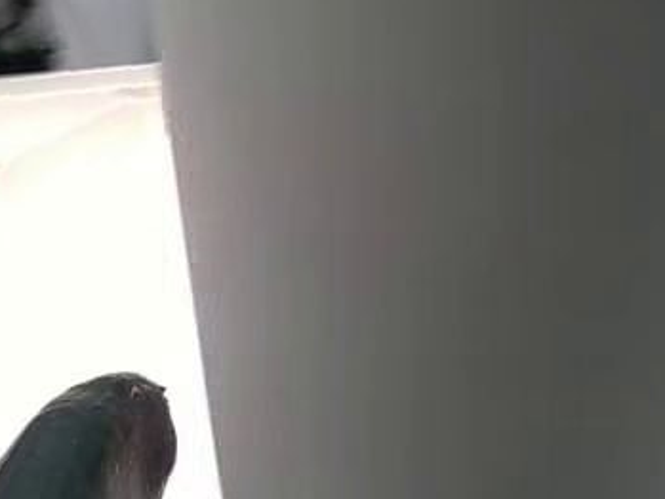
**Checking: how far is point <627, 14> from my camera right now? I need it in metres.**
0.051 m, roughly.

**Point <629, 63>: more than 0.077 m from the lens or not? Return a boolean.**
false

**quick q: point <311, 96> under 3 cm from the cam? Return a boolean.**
false

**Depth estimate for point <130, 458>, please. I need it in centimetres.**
Roughly 7.8 cm.

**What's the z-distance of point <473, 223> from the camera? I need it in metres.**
It's 0.056 m away.

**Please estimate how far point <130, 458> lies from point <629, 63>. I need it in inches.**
Roughly 2.3 in.

